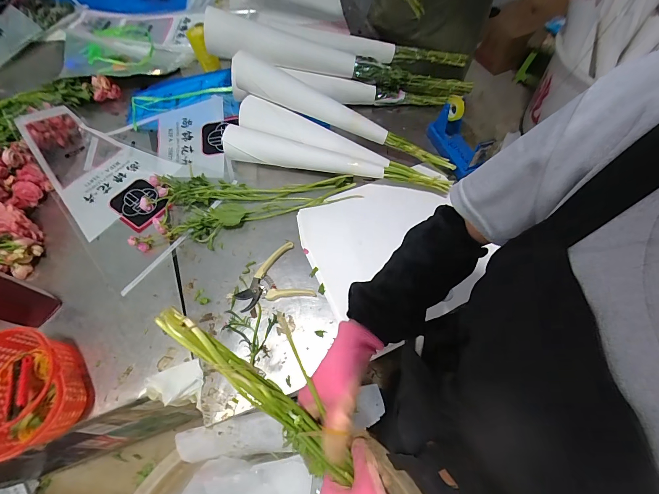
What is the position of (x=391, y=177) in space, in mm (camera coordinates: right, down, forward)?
(150, -168, 748)

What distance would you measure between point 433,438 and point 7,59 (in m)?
1.733

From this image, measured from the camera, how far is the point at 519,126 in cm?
207.7

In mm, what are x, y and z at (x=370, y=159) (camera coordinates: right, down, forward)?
(100, -217, 769)

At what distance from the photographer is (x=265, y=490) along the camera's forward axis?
815 millimetres

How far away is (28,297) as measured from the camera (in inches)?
23.33

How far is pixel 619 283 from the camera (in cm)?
18.7

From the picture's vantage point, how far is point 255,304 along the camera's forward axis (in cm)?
64.4

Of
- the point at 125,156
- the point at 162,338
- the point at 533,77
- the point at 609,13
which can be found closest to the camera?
the point at 162,338

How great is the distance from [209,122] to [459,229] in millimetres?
811

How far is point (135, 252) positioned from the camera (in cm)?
71.5

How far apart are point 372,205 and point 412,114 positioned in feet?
1.162

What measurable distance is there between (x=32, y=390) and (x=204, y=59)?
3.285 feet

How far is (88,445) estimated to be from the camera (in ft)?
3.035

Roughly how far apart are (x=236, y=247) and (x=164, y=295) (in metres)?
0.181

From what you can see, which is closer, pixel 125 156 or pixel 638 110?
pixel 638 110

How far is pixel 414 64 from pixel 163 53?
2.978 feet

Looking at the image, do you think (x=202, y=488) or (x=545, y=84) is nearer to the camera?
(x=202, y=488)

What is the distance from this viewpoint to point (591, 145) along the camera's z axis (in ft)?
0.696

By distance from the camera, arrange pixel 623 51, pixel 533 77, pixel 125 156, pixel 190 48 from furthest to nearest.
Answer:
pixel 533 77 → pixel 623 51 → pixel 190 48 → pixel 125 156

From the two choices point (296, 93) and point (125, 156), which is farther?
point (125, 156)

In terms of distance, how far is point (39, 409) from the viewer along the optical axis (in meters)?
0.544

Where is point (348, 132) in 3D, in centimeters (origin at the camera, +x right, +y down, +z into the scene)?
(5.0, -29.8, 81.1)
